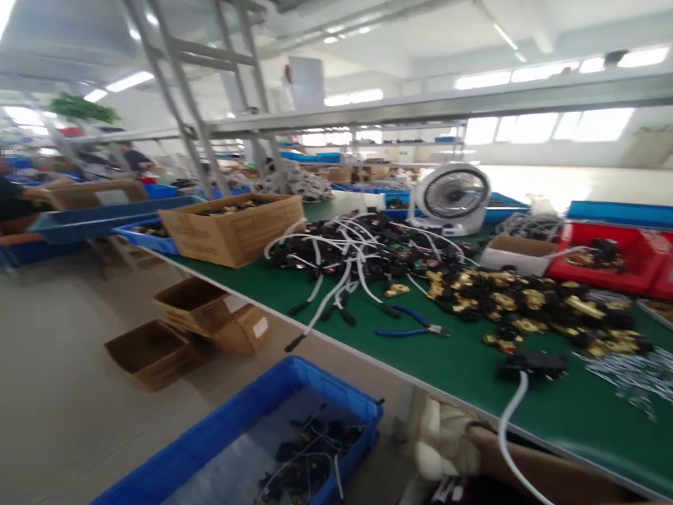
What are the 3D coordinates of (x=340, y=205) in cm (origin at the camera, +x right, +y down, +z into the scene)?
(3.6, -37.1, 159.1)

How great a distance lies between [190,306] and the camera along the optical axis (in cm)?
108.8

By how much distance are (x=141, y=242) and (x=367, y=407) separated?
3.189ft

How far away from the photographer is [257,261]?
2.342ft

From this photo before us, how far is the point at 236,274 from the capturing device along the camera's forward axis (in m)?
0.757

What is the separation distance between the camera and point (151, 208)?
135.3cm

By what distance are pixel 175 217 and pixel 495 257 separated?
2.556ft

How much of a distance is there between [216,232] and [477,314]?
0.614m

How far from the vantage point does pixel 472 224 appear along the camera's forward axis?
0.836 metres

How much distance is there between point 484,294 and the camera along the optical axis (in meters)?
0.448

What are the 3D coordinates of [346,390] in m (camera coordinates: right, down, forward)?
(0.034, 0.587, 0.783)

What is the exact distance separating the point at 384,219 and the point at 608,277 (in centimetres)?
50.8

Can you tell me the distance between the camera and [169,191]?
183.2 centimetres

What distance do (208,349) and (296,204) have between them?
0.917 meters

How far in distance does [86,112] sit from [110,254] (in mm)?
1265

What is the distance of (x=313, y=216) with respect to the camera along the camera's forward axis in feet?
4.986

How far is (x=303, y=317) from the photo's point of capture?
0.483m

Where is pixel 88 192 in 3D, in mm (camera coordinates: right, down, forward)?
(-1073, -343, 1286)
